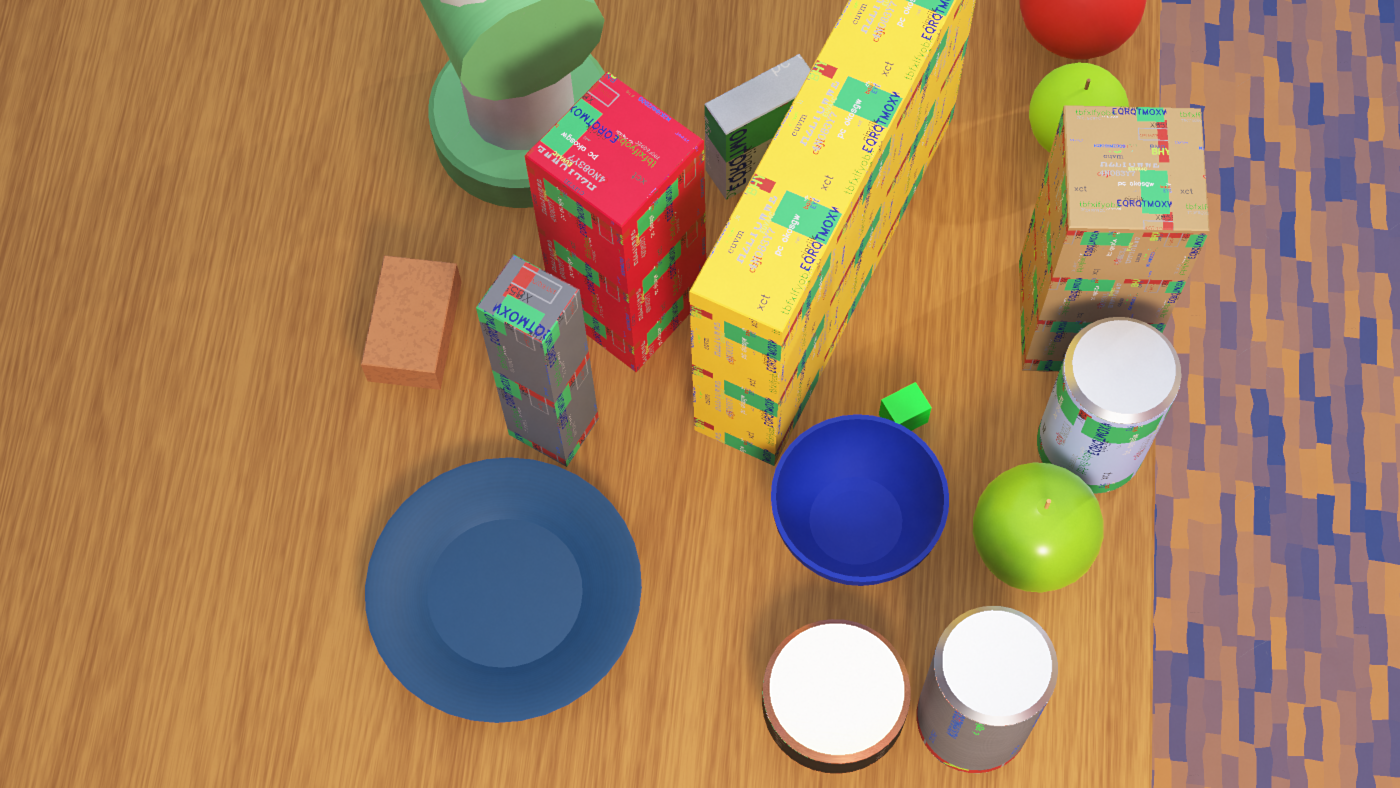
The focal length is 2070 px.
Q1. From where this photo was taken, how far away is the box at (539, 359), in metres?
A1. Roughly 1.14 m

Q2. What's the front-to-back distance from the surface at (1149, 364) to the surface at (1212, 208), relative to the camera, in metres?
A2. Roughly 0.96 m

Q3. how far the surface at (1149, 364) from the box at (539, 359)
Report lengths in metres.
A3. Roughly 0.34 m

Q4. What's the z-distance of the surface at (649, 683) from the camera, in metres?
A4. Roughly 1.23 m

Q5. Let me know the depth of the bowl at (859, 499). Report lengths in metres.
A5. Roughly 1.27 m

Q6. The surface at (1075, 351) vs the surface at (399, 166), which is nearer the lens?
A6. The surface at (1075, 351)

Q7. In this picture, how far from the camera is the surface at (653, 289), in metres?
A7. Roughly 1.23 m

